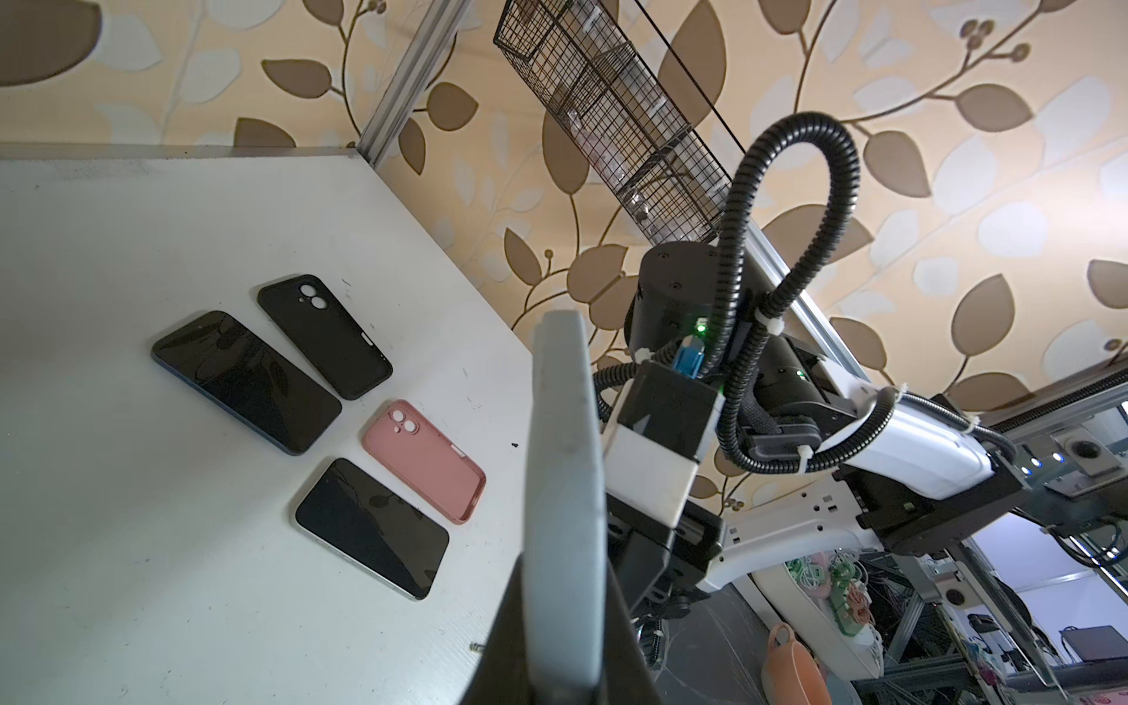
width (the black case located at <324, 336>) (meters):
0.07
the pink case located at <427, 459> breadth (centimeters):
7
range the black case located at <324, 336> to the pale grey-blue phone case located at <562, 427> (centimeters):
48
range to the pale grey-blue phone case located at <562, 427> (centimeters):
6
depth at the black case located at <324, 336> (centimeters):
45
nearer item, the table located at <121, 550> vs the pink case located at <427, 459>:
table
